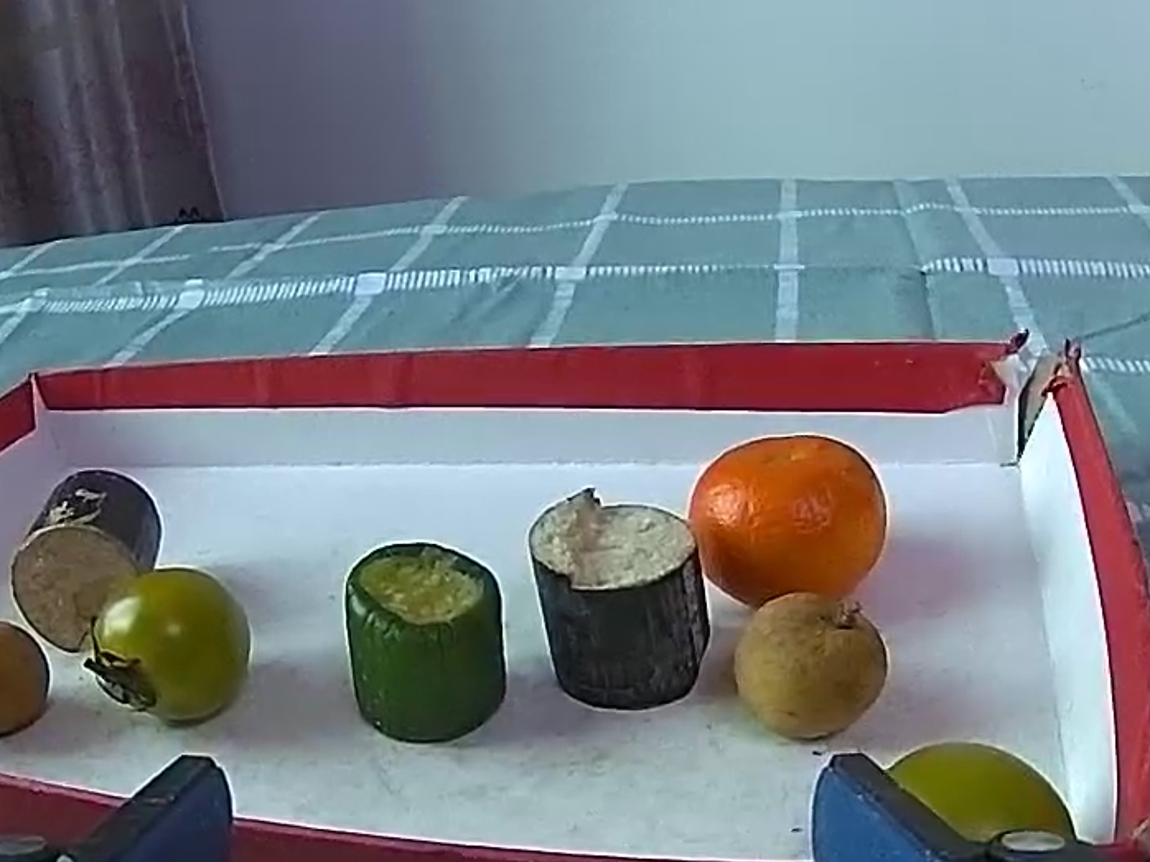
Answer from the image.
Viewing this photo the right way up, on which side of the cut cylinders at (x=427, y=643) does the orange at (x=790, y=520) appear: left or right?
right

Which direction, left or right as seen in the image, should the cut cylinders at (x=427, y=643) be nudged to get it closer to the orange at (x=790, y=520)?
right

